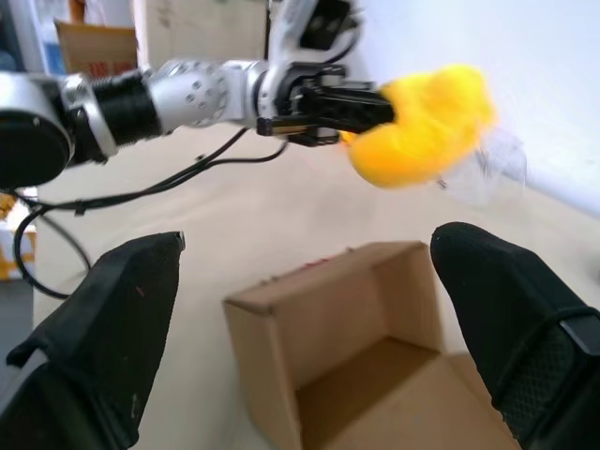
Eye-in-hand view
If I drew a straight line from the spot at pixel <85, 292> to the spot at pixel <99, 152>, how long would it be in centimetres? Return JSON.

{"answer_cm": 25.9}

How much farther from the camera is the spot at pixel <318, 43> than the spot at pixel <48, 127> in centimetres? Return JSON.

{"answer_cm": 5.1}

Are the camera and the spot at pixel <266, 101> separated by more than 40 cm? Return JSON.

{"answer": false}

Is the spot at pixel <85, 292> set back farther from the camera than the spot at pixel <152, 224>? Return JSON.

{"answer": false}

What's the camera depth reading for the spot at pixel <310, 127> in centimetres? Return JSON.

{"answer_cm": 28.0}

